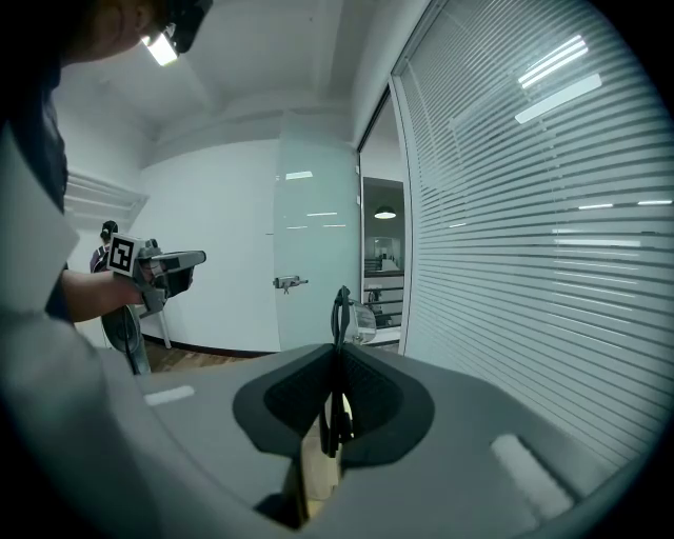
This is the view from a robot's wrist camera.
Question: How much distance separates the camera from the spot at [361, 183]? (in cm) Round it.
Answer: 151

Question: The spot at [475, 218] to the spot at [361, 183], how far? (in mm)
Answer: 1348

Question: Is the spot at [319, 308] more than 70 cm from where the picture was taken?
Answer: yes

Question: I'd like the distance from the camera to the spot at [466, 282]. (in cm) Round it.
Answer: 42

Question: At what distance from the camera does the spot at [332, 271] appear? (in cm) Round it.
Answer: 133

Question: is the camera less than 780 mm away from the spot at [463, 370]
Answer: yes

